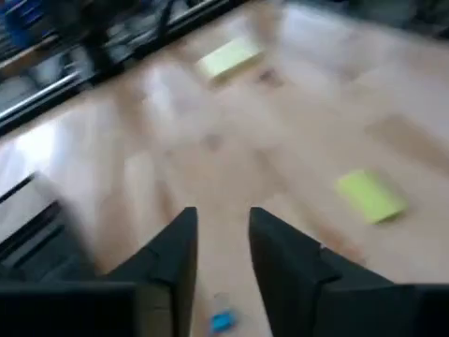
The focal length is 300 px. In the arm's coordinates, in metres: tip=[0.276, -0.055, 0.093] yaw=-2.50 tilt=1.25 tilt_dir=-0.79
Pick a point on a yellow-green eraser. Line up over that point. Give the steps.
Yellow-green eraser: pixel (374, 201)
Going straight down, the gripper lands: below the image
Gap right in the image ≈ 0.078 m
Gap up in the image ≈ 0.081 m
Image right, in the arm's axes = (cos(yaw), sin(yaw)) = (cos(-2.50), sin(-2.50)) = (-0.801, -0.598)
Image up, in the arm's axes = (-sin(yaw), cos(yaw)) = (0.598, -0.801)
Move = gap right × image right + gap up × image up = 0.078 × (-0.801, -0.598) + 0.081 × (0.598, -0.801) = (-0.014, -0.112) m
New position = tip + move = (0.276, -0.055) + (-0.014, -0.112) = (0.262, -0.167) m
Distance to move = √((-0.014)² + (-0.112)²) = 0.113 m
Lined up before moving (within 0.02 m)? 0.113 ≥ 0.02, so no
